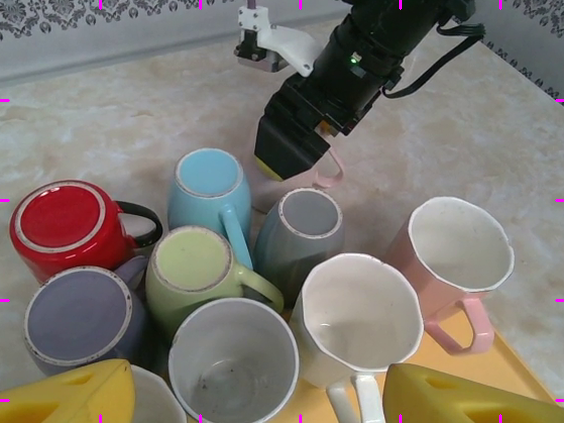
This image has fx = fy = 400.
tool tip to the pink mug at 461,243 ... 30 centimeters.
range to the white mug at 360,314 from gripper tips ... 25 centimeters.
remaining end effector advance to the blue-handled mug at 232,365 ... 18 centimeters.
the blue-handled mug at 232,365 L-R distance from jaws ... 2 centimeters left.
